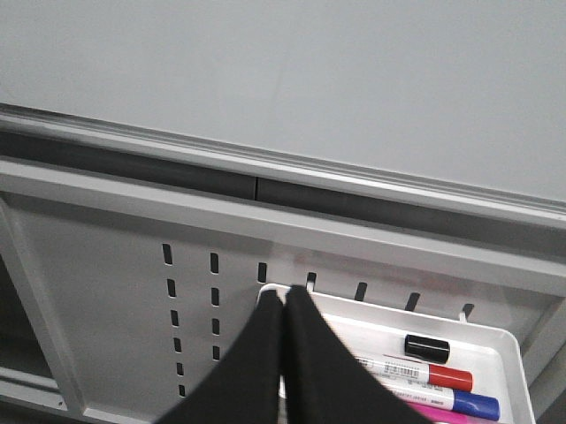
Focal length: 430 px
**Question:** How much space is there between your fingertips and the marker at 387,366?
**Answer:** 9.3in

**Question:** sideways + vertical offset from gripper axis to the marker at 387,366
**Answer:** Right: 3.0in, down: 6.2in

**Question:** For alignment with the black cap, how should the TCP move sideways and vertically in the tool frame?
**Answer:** Right: 4.2in, down: 6.0in

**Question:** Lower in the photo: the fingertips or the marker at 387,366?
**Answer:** The marker at 387,366

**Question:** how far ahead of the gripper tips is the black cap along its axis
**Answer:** 6.9in

